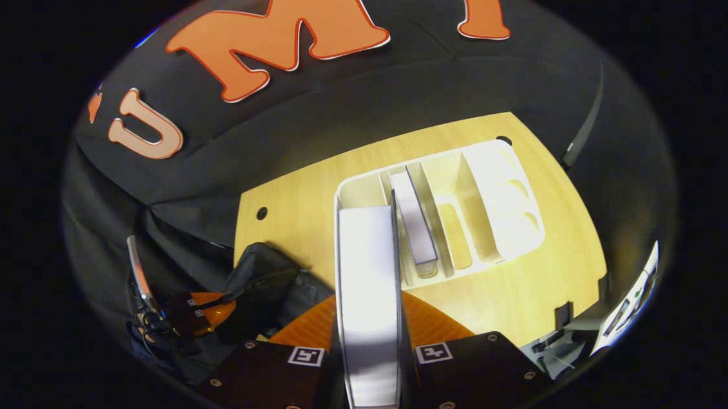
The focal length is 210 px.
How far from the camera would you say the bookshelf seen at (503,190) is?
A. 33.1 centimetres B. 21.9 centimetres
A
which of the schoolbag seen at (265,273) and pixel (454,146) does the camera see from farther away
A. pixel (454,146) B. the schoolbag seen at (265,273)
A
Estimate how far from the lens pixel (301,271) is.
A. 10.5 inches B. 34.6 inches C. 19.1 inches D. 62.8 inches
C
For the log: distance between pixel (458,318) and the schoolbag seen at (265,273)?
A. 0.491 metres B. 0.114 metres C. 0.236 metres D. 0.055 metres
A
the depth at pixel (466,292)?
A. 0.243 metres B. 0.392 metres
B
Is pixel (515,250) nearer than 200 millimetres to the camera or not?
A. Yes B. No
B
